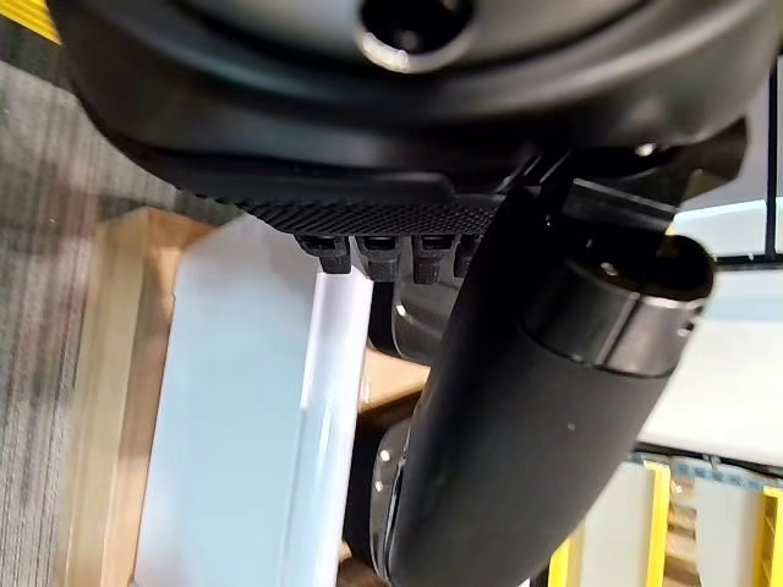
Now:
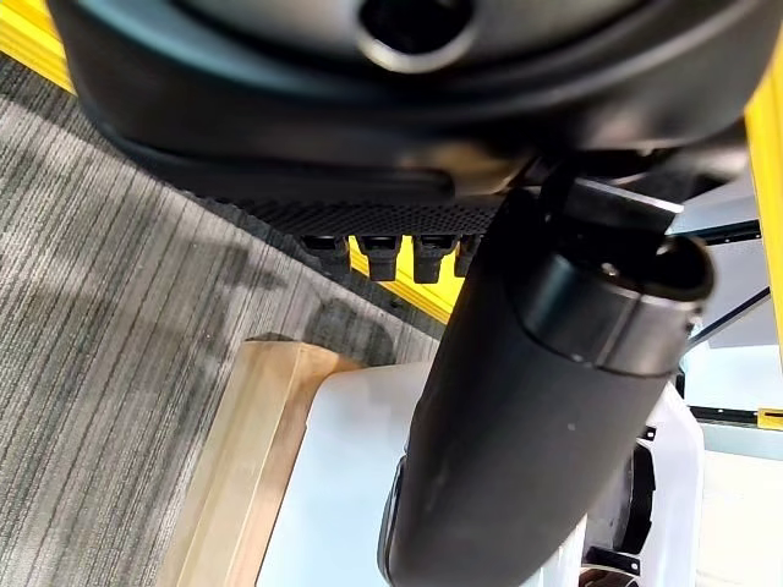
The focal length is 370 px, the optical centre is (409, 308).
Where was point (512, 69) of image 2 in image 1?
on the gripper
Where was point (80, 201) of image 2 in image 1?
out of view
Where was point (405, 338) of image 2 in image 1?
hidden
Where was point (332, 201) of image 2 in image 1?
on the gripper
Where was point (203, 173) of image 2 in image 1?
on the gripper
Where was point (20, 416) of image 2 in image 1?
out of view
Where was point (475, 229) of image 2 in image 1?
on the gripper
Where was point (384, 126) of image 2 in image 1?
on the gripper
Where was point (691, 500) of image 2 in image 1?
hidden
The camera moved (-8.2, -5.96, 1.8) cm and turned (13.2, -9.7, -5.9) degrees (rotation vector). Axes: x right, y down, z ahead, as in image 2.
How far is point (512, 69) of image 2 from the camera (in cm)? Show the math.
Match in image 1: it moves with the camera, so can't triangulate
Depth by eye ≈ 4.4 cm
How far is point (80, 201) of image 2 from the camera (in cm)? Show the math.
Match in image 1: out of view, so can't triangulate
Depth by eye ≈ 42.2 cm
